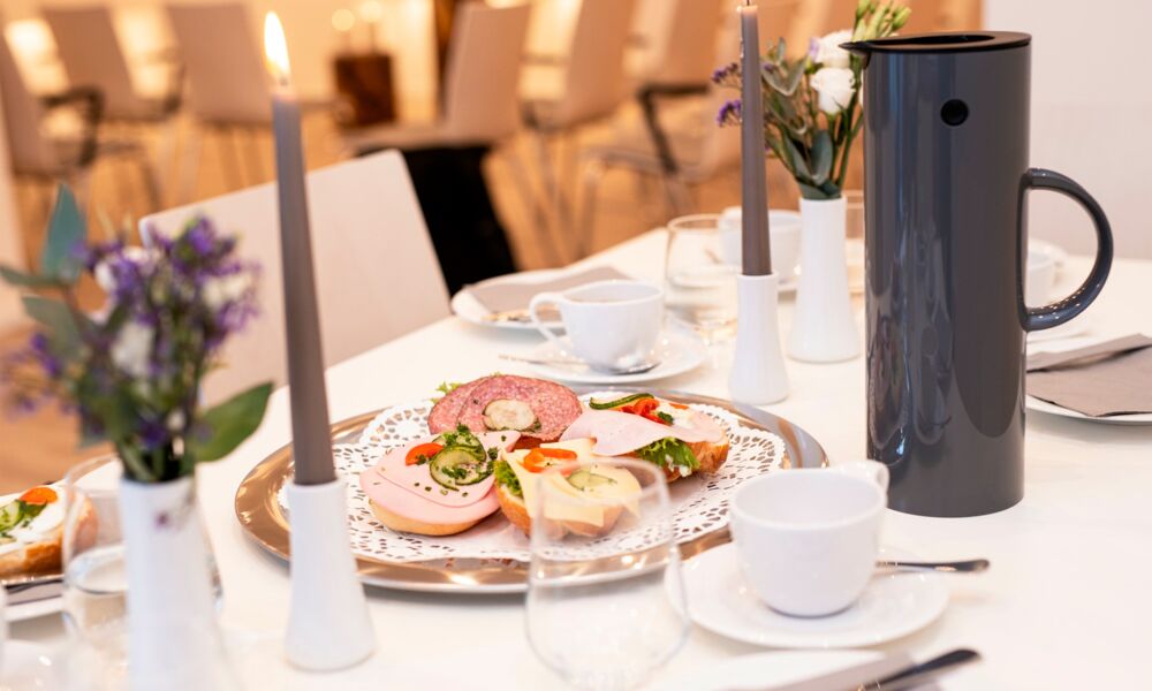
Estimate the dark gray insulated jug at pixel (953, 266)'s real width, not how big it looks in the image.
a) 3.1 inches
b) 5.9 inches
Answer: b)
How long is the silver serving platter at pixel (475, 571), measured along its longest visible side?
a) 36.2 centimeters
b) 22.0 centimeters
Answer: a)
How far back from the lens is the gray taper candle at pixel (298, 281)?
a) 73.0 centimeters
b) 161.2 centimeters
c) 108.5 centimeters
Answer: c)
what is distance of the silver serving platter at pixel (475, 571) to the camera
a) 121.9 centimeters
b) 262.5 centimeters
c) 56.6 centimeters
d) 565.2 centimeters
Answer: a)
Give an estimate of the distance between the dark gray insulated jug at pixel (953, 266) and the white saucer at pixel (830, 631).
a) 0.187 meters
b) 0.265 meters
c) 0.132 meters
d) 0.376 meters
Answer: b)
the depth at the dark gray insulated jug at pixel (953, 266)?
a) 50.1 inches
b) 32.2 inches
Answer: a)
